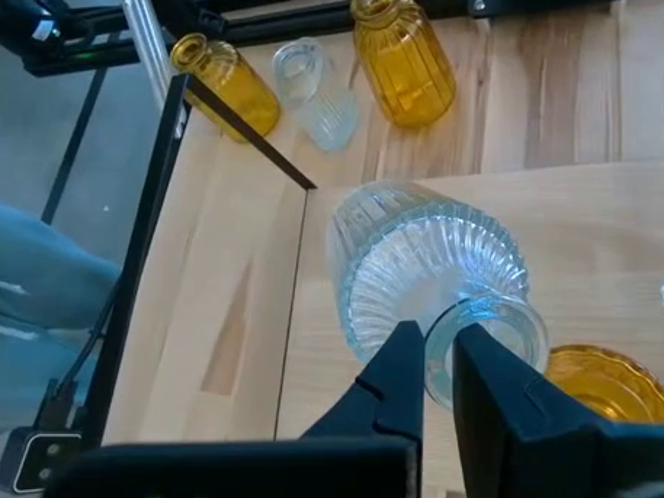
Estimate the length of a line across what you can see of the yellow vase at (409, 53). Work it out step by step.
Actual span: about 5.9 cm
Edge pixels: (364, 73), (438, 41)
Span in pixels = sqrt((438 - 364)^2 + (73 - 41)^2) = 81 px
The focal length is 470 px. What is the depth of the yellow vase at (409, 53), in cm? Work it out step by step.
Depth = focal length * actual span / span in pixels = 470 * 5.9 / 81 = 34.2 cm
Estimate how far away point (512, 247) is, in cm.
13.3
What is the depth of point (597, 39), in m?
0.370
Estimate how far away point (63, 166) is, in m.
1.852
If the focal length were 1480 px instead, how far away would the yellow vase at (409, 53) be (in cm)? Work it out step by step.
Depth = focal length * actual span / span in pixels = 1480 * 5.9 / 81 = 107.8 cm
